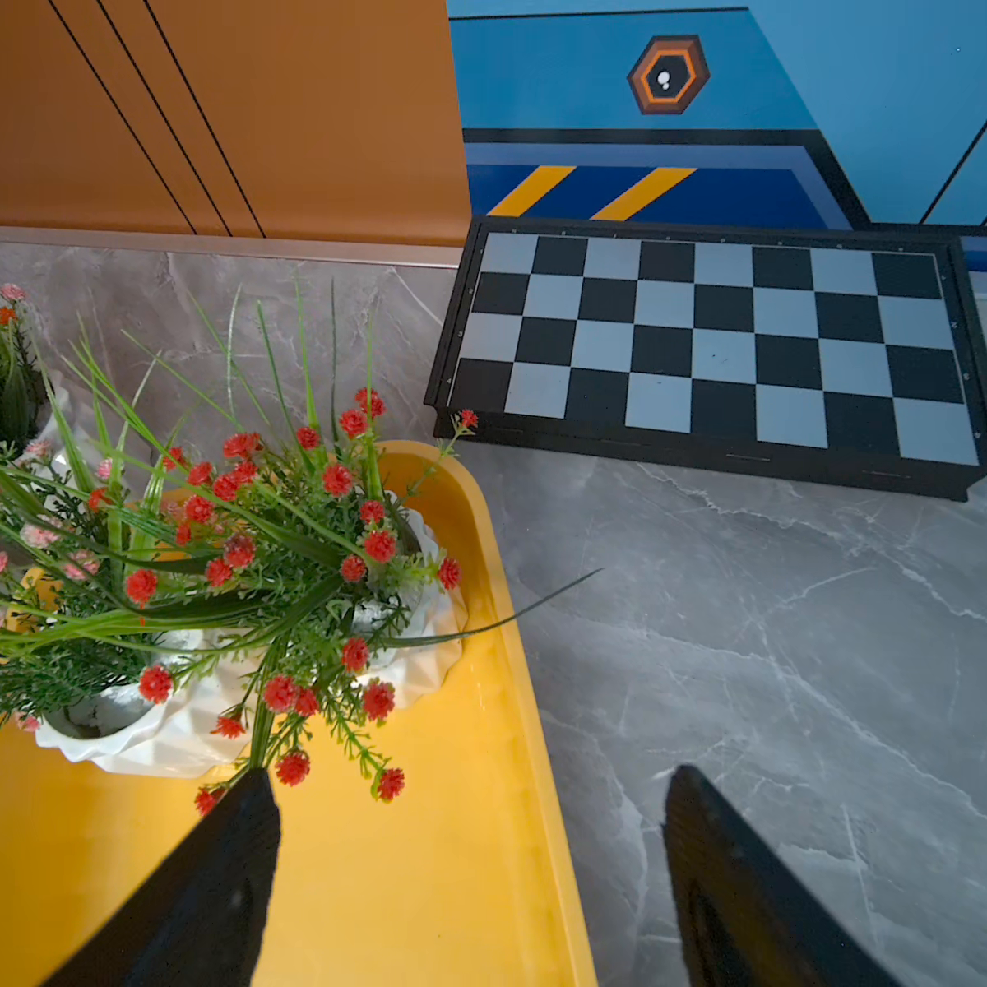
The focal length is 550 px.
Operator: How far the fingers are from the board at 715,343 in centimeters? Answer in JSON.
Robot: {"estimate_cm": 31.3}
